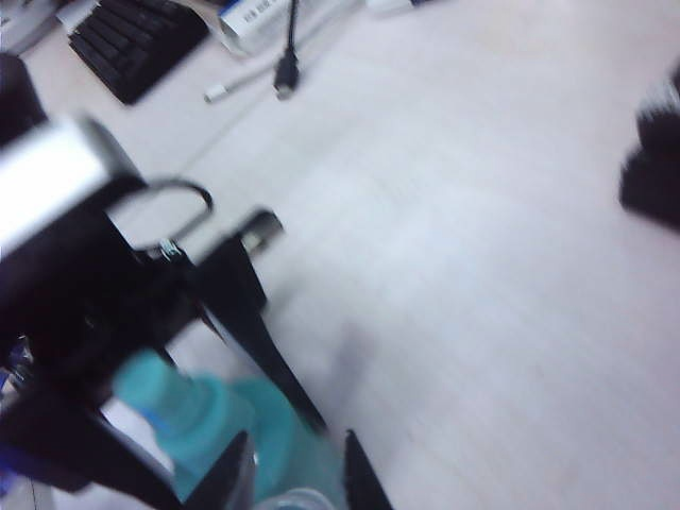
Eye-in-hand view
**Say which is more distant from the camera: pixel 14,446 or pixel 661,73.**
pixel 661,73

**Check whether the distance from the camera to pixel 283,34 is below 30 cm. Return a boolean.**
false

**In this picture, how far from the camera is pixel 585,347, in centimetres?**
20.1 cm

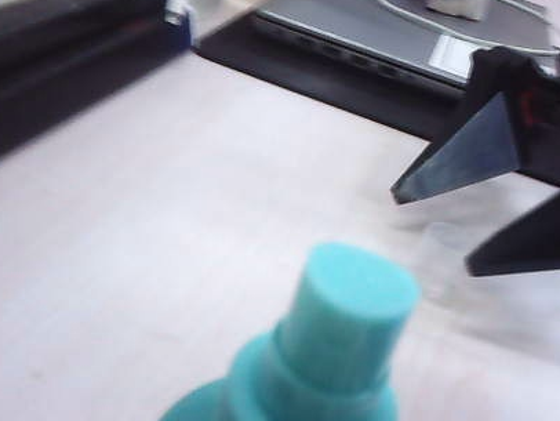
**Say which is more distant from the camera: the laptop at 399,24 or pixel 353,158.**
the laptop at 399,24

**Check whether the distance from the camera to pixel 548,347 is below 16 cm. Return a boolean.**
false

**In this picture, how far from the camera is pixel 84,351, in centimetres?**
19.7 cm

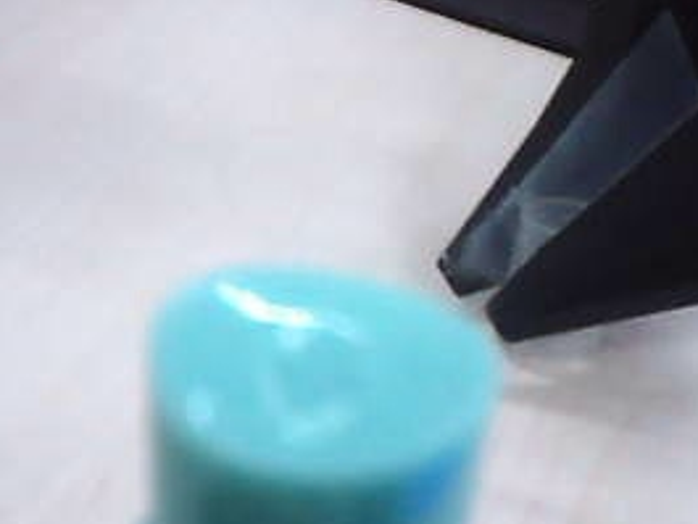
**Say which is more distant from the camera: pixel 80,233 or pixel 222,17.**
pixel 222,17

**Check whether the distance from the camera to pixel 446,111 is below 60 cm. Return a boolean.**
true

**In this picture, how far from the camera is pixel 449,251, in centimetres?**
24.6 cm

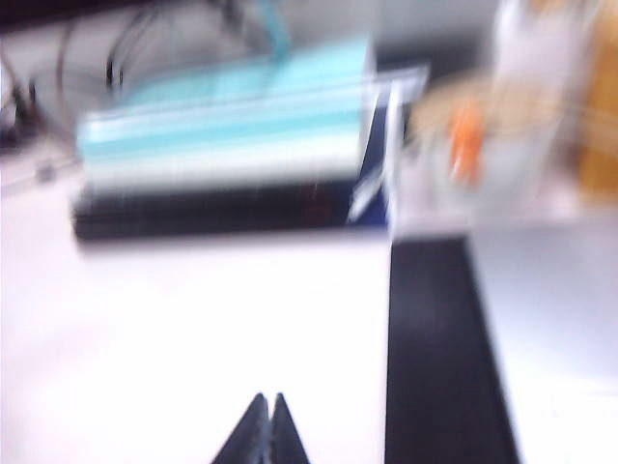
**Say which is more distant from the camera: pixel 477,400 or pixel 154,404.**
pixel 154,404

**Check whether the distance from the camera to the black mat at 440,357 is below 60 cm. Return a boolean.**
true

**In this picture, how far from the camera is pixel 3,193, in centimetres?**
58.0 cm

